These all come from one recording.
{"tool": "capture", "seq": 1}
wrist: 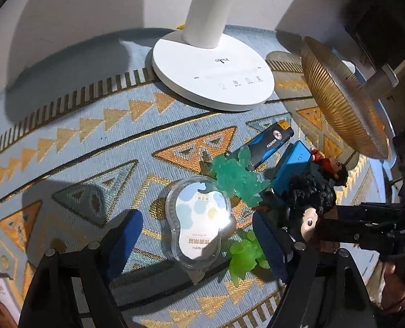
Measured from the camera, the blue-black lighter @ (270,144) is 15.8 cm away.
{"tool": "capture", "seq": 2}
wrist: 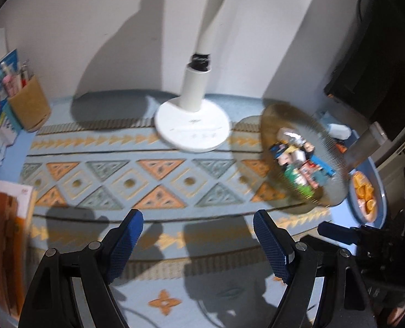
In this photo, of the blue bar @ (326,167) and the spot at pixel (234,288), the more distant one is the blue bar @ (326,167).
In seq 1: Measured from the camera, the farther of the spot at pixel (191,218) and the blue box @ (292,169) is the blue box @ (292,169).
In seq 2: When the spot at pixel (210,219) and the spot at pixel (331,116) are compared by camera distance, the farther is the spot at pixel (331,116).
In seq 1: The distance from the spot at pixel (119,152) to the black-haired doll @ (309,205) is 16.4 cm.
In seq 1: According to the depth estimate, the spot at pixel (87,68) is 14.8 cm from the camera.
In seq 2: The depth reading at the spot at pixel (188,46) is 29.1 cm.
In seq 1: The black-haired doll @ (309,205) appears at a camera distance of 11.4 cm.
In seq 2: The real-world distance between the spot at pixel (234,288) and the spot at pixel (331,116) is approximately 59.9 cm.
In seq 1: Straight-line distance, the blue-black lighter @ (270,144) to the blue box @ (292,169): 3.5 cm.
